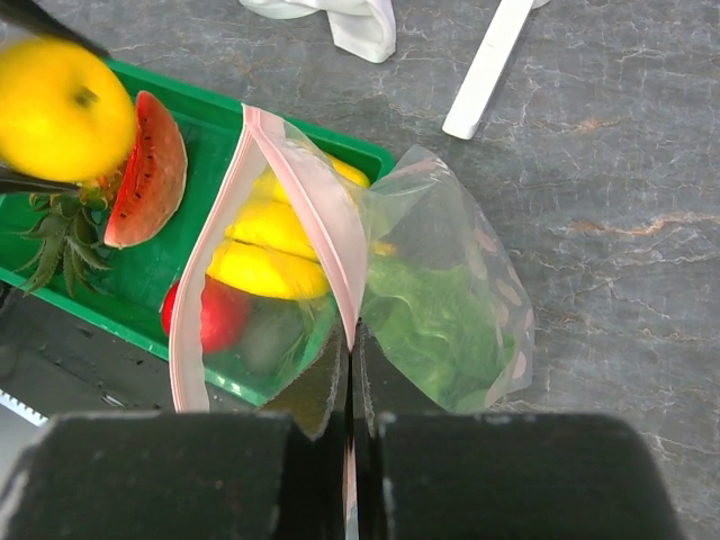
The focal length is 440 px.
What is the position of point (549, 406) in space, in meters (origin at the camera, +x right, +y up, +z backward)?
(0.172, -0.122, -0.393)

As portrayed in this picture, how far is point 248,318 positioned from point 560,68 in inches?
15.18

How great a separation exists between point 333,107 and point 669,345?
0.391 metres

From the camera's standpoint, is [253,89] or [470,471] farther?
[253,89]

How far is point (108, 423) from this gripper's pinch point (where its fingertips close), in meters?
0.116

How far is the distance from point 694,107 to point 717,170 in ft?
0.207

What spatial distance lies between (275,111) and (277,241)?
19.9 cm

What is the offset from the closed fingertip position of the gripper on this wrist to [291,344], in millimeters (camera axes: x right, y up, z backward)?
(-56, -45, -240)

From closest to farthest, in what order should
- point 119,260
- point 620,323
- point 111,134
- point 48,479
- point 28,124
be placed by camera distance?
point 48,479
point 28,124
point 111,134
point 620,323
point 119,260

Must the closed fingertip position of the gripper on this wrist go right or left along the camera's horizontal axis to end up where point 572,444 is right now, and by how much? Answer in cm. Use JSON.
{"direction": "right", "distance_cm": 1.8}

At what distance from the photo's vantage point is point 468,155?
433 mm

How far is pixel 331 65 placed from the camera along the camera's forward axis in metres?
0.468

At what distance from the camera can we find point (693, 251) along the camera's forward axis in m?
0.390

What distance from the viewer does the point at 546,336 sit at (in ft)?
1.315

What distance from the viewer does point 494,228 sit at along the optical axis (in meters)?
0.420

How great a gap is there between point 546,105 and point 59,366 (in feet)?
1.886

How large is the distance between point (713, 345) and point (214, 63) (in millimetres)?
569

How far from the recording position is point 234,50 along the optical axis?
0.489 meters

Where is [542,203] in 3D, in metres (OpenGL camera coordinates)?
(0.176, 0.064, -0.416)

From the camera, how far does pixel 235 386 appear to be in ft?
1.278

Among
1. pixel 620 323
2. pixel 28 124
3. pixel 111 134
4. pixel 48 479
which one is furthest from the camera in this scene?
pixel 620 323

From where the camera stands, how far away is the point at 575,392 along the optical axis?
391mm

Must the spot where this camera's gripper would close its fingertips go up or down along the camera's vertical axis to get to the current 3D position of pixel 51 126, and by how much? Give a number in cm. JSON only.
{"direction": "up", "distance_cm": 9.9}

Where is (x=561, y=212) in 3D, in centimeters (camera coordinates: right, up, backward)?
(19.2, 5.5, -41.2)

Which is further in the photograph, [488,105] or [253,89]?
[253,89]

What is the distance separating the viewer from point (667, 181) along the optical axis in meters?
0.401
